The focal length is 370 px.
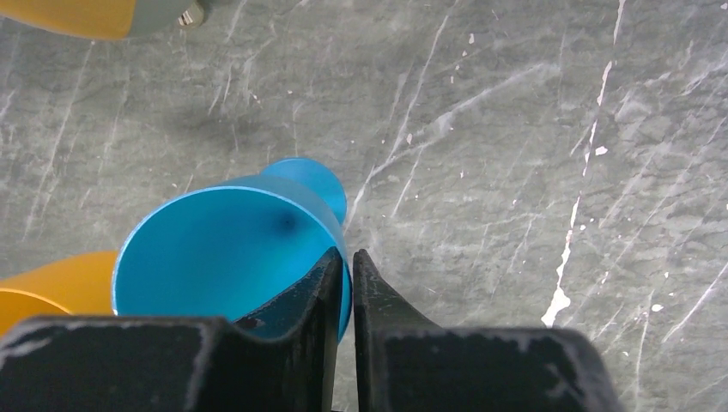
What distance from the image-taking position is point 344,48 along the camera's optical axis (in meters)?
0.268

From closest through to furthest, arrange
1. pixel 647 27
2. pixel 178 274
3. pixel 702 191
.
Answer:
pixel 178 274, pixel 647 27, pixel 702 191

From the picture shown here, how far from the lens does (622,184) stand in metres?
0.282

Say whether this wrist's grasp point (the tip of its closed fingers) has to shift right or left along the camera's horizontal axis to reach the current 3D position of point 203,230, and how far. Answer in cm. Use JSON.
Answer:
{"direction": "left", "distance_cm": 6.7}

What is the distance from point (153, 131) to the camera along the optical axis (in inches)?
11.25

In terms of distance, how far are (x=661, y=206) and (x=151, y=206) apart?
403mm

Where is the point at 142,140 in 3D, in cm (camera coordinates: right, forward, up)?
(-17.2, 28.7, 5.3)

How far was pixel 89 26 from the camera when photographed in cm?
16.0

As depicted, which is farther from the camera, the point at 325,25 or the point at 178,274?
the point at 325,25

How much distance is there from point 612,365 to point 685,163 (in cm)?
17.5

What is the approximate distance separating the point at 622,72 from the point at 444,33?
133 millimetres

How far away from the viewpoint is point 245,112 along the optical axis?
0.280m

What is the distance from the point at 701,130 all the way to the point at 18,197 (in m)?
0.537

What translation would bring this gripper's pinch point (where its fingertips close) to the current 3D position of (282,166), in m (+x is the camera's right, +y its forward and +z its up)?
(-0.055, 0.133, 0.049)

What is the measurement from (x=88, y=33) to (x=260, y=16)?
0.128 m

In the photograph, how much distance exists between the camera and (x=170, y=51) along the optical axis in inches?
10.74

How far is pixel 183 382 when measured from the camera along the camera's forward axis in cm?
3.0

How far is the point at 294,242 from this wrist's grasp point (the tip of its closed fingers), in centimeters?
6.8

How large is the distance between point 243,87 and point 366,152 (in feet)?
0.341

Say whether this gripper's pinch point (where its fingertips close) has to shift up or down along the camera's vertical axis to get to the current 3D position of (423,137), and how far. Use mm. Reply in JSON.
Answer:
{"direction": "up", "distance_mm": 71}

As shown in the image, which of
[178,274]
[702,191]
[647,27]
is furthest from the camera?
[702,191]

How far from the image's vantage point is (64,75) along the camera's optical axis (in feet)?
0.915

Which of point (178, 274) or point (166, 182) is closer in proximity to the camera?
point (178, 274)

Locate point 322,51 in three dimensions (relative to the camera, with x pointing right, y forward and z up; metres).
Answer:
(-0.030, 0.269, 0.115)

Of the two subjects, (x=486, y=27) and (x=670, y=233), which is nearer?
(x=486, y=27)

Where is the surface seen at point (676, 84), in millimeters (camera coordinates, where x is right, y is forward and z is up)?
(227, 265, 90)

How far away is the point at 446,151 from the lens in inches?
11.07
